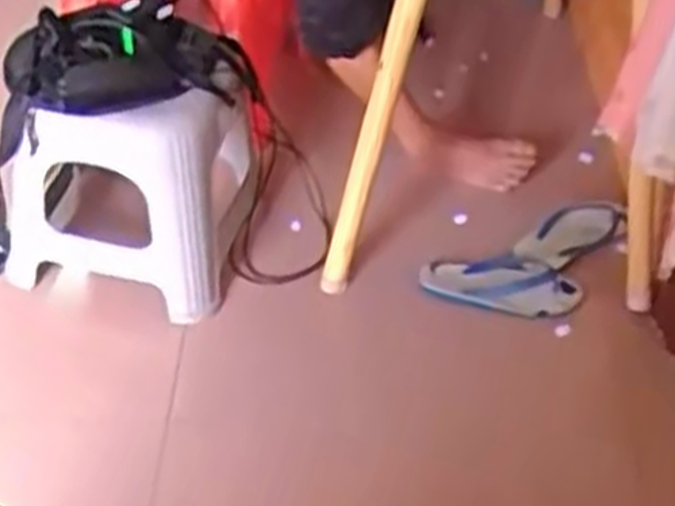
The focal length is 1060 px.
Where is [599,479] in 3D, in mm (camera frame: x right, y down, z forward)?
(351, 303, 1411)

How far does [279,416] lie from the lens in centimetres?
154.2

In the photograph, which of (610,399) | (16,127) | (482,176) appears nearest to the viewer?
(16,127)

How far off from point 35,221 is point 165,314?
0.698 feet

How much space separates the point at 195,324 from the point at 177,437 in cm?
19.3

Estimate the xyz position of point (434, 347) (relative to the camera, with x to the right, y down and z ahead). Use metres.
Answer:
(0.143, 0.138, 1.549)

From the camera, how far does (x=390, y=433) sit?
1527 mm

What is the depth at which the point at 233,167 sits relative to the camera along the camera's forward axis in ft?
5.247

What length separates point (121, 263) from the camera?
144.4 cm

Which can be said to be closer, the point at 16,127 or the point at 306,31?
the point at 16,127

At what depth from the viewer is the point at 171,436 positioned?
153.8 centimetres

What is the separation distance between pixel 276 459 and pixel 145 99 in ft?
1.810

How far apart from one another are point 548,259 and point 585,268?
62 mm

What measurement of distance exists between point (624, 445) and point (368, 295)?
0.418m

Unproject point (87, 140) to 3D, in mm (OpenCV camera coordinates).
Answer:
(-316, -143, 1342)

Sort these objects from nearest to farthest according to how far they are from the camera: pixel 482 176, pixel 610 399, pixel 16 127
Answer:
pixel 16 127, pixel 610 399, pixel 482 176

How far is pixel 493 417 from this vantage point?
1497 millimetres

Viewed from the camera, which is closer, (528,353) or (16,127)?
(16,127)

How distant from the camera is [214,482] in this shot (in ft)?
5.022

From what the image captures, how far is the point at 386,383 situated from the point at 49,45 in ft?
2.153

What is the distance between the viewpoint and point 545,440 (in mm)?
1459

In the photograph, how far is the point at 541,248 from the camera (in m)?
1.649

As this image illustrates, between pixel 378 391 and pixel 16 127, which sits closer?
pixel 16 127
